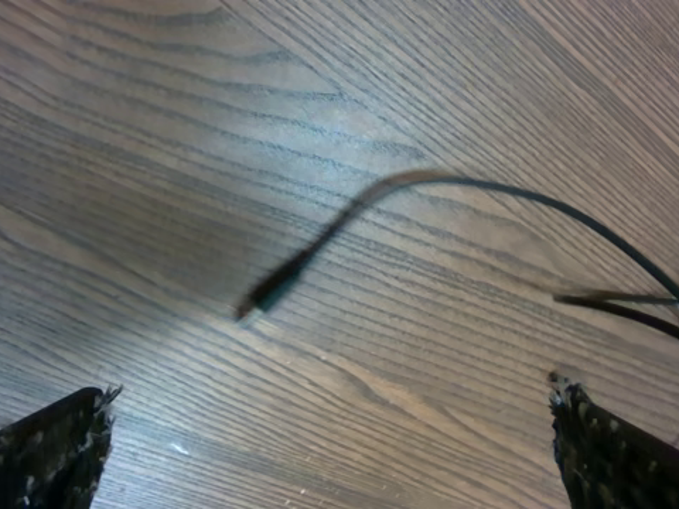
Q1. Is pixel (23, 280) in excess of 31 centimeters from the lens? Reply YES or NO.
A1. NO

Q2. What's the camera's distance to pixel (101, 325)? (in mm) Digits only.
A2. 217

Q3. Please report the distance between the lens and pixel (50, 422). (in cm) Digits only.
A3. 7.6

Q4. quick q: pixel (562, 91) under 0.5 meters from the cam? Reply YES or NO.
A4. YES

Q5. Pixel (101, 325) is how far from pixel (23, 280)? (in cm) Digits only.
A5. 3.8

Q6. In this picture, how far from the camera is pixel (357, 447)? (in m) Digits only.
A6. 0.277

